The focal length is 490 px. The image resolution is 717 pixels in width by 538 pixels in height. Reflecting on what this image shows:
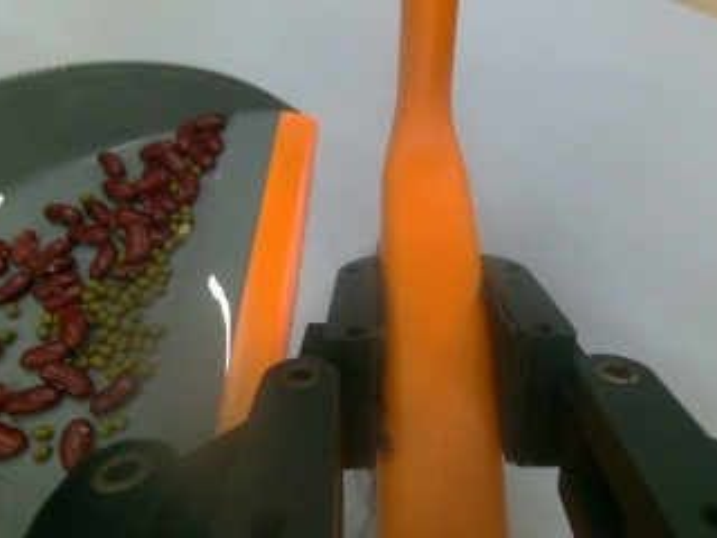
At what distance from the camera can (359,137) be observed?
22.2 cm

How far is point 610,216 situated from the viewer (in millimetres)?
196

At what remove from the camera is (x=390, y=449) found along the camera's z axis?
78 mm

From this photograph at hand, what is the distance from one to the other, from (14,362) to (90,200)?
0.069 metres

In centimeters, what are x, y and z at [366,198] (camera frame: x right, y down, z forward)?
(0.4, -2.9, 20.2)

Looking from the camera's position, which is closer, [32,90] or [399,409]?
[399,409]

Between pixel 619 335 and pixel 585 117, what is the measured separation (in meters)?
0.114

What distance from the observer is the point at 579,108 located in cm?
23.0

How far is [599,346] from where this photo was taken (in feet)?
0.542

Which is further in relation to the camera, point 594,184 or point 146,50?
point 146,50

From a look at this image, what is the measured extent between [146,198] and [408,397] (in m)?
0.163

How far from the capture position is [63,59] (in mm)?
255

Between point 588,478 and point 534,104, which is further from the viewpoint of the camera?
point 534,104

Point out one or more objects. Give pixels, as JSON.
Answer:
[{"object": "handle", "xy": [431, 225]}]

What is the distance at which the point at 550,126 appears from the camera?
224 mm

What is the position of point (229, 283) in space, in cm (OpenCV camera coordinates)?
(-4.7, 0.5, 18.2)

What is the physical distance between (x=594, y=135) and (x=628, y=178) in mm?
28

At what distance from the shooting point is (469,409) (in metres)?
0.080
